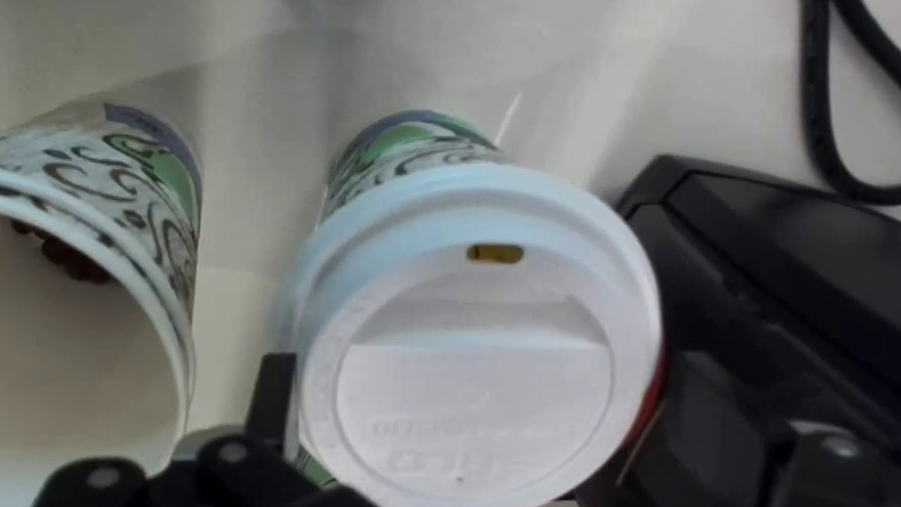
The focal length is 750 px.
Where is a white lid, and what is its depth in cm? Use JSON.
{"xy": [477, 374], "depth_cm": 17.4}
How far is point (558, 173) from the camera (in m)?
0.282
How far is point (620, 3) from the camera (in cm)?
25.4
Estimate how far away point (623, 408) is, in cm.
18.3
